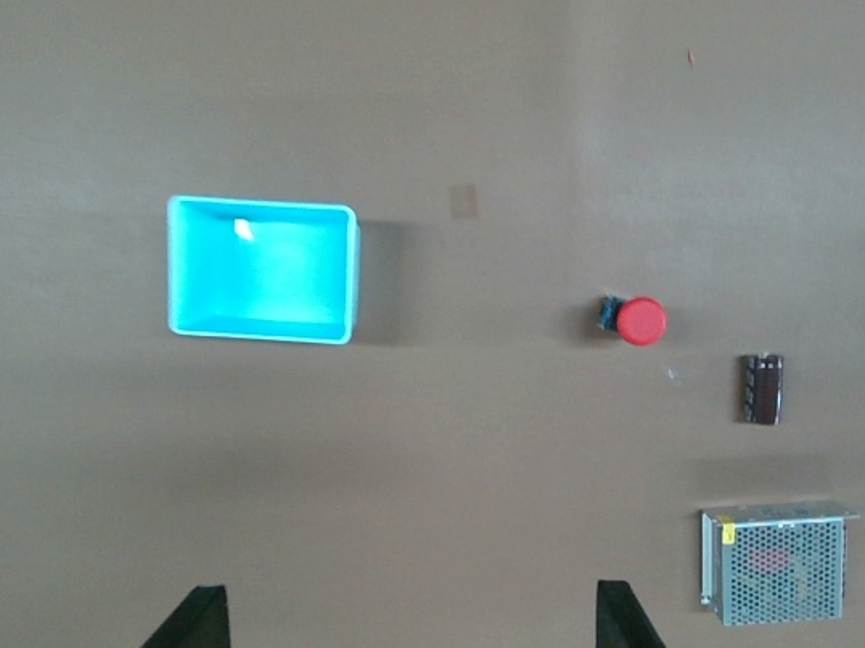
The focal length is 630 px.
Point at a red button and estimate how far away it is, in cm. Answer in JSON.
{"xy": [640, 319], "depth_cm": 48.4}
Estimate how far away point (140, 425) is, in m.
0.57
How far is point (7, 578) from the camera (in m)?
0.60
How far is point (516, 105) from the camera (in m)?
0.53
